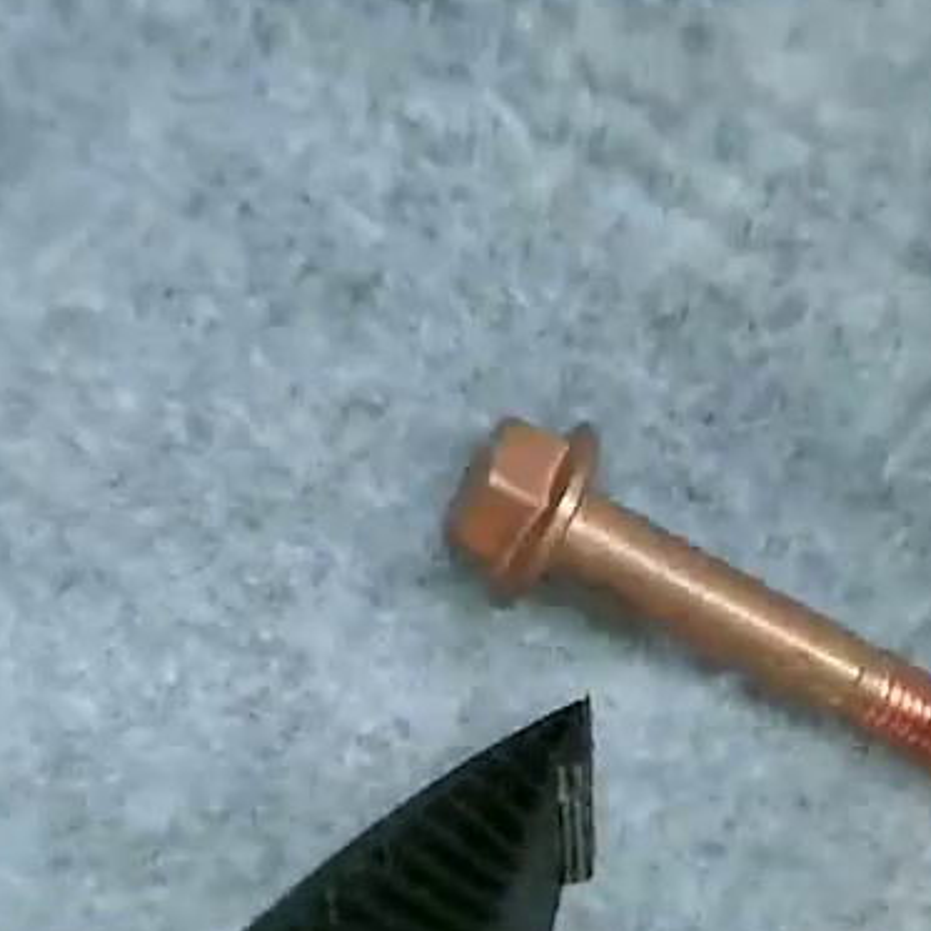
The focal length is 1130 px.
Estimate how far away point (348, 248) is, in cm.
10.6
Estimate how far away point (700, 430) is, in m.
0.112
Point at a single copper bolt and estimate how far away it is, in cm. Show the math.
Pixel: (700, 592)
Edge pixels: (463, 474), (927, 671)
Size in pixels = sqrt((927 - 463)**2 + (671 - 474)**2) = 504 px
True size ~ 5.3 cm
Depth = focal length * true size / size in pixels = 1130 * 5.3 / 504 = 11.9 cm
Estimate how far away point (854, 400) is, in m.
0.111
